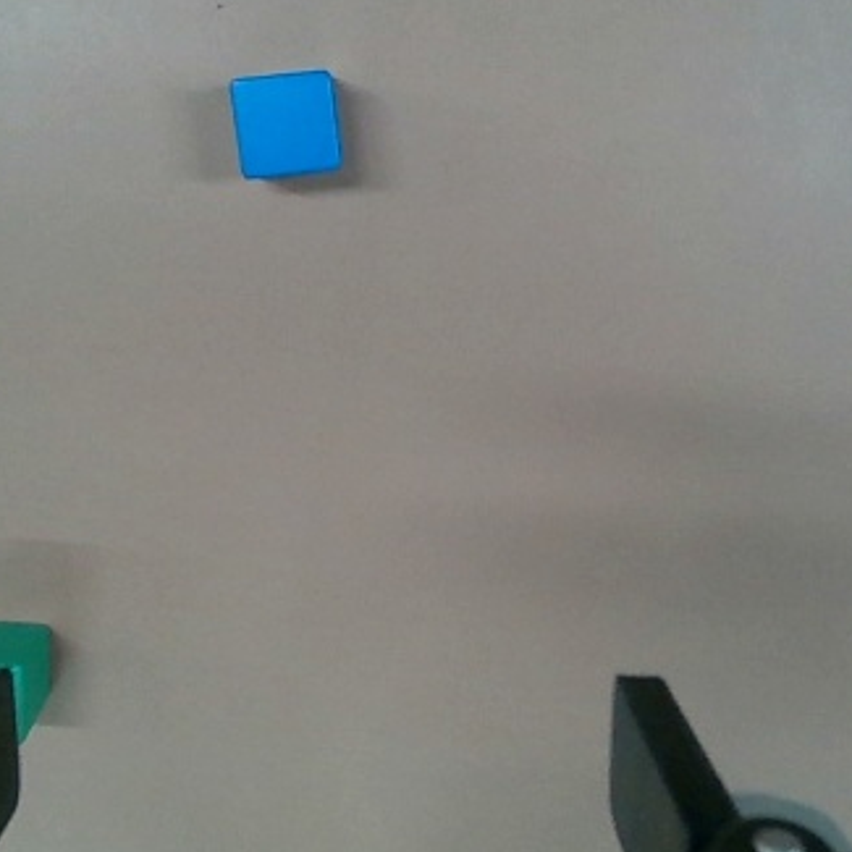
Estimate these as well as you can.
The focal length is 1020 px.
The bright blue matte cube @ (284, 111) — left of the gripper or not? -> yes
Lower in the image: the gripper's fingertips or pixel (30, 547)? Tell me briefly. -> The gripper's fingertips are lower in the image.
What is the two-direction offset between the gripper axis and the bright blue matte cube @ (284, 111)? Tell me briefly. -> You'd move 0.039 meters to the left and 0.128 meters up.
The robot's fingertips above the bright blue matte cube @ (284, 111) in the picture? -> No.
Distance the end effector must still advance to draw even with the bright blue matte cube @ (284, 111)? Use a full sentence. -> For the fingertips to be even with the bright blue matte cube @ (284, 111), the arm must advance 0.354 meters.
